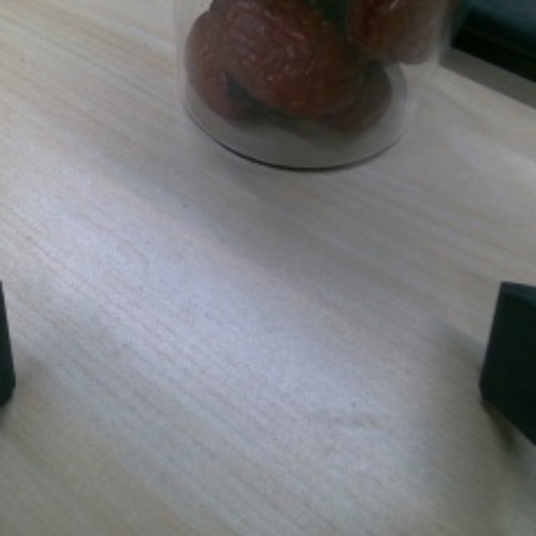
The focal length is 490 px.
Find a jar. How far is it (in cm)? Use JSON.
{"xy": [307, 72], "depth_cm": 9.8}
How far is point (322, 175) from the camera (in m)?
0.120
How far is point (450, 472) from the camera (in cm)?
8.9
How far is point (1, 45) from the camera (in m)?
0.142
